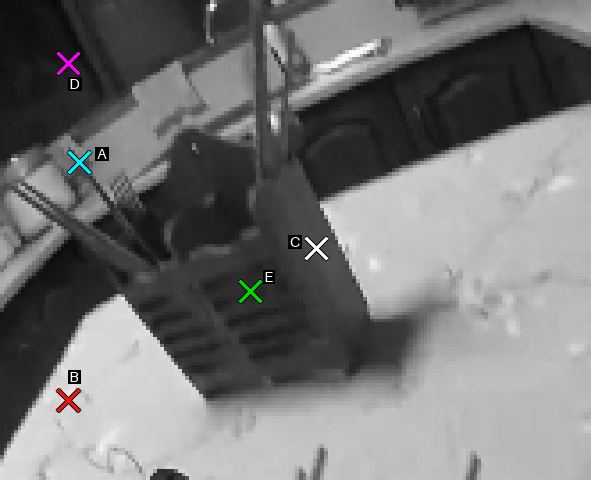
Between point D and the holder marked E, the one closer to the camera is the holder marked E.
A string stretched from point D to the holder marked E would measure 2.21 meters.
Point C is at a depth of 0.36 meters.
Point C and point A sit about 2.05 meters from each other.
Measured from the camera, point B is 0.58 meters away.
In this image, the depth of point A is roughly 2.16 meters.
